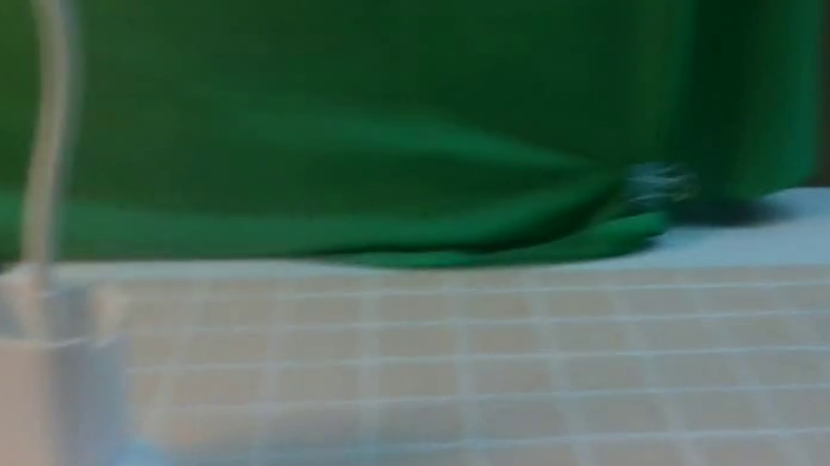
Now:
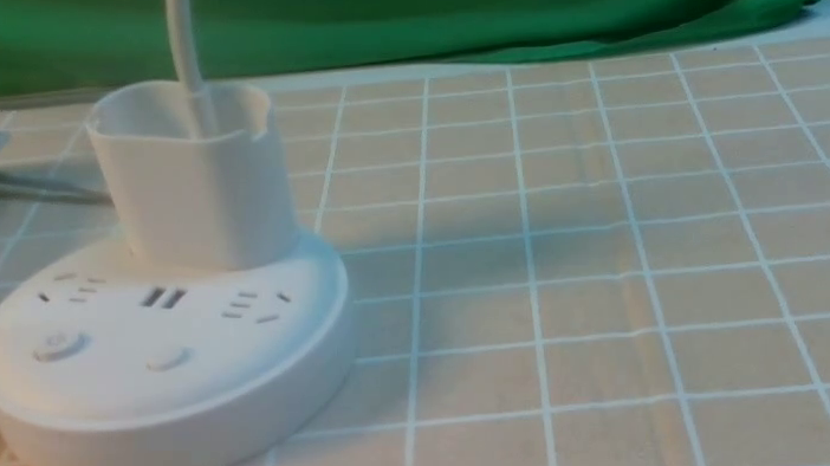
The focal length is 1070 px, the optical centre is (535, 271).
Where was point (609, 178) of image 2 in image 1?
[455, 394]
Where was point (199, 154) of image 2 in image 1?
[36, 358]
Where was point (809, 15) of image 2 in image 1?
[654, 246]
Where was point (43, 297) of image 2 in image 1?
out of view
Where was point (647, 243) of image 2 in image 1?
[485, 465]
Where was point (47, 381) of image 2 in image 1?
out of view
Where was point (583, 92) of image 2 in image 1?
[438, 304]
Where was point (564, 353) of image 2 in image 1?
out of view
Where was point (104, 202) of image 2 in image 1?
out of view
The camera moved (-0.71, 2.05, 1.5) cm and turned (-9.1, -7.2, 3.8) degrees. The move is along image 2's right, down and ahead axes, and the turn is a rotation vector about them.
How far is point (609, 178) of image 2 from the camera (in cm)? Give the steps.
In image 1: (455, 394)
Lens distortion: small
Without the rotation = (455, 394) rotated by (9.1, 7.2, -3.8) degrees = (593, 224)
Shift in y = 224 - 178 = 46 px
Pixels from centre = 224 - 271 = -47 px
Depth = (focal length · move down - pixels from centre · move ahead) / shift = (1070 · 2.05 - (-47) · 1.5) / 46 = (2193.5 - (-70.5)) / 46 = 2264 / 46 = 49.2 cm
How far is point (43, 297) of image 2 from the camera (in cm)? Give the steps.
In image 1: out of view, so can't triangulate
Depth ≈ 38.9 cm
